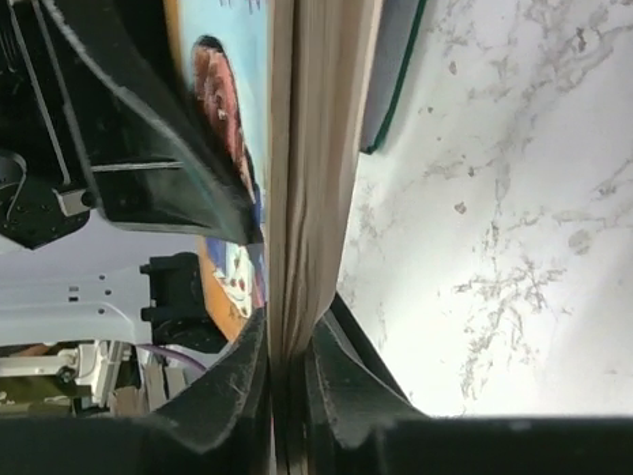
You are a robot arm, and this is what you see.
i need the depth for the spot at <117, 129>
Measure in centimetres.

19.5 centimetres

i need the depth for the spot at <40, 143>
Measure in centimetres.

28.6 centimetres

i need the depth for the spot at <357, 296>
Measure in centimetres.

46.7 centimetres

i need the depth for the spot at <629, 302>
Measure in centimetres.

26.1 centimetres

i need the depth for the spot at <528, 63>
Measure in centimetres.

32.9 centimetres

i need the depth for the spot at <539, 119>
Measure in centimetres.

31.8 centimetres

